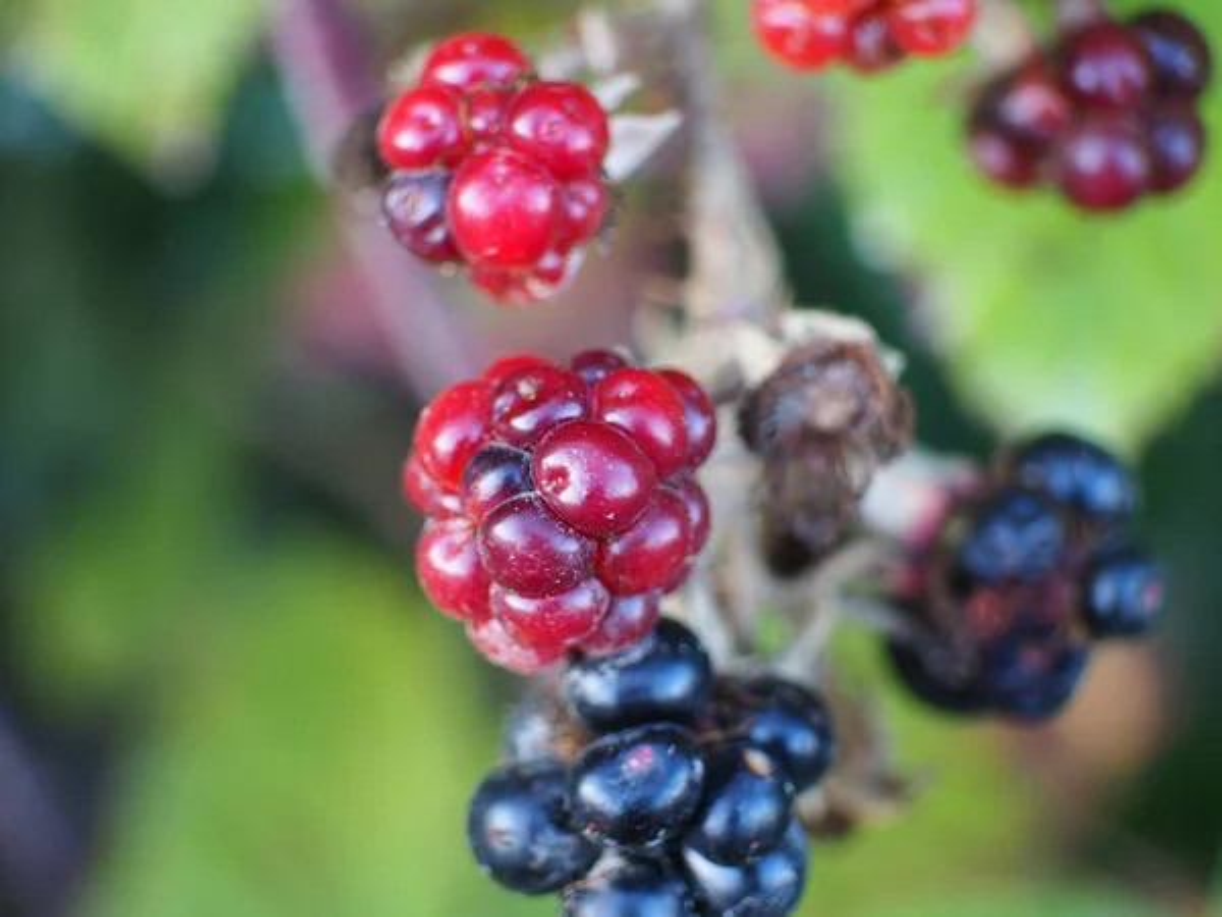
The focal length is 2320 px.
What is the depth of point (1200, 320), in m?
0.135
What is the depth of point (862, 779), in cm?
10.3
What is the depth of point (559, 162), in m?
0.089
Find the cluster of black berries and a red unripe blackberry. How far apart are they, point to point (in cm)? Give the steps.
Cluster of black berries: at (1027, 583), depth ≈ 10.1 cm
Red unripe blackberry: at (559, 502), depth ≈ 8.3 cm
Gap in the image plane ≈ 2.0 cm
Depth gap = 10.1 - 8.3 = 1.8 cm
Distance = sqrt(gap in the image plane^2 + depth gap^2) = sqrt(2.0^2 + 1.8^2) = 2.7 cm
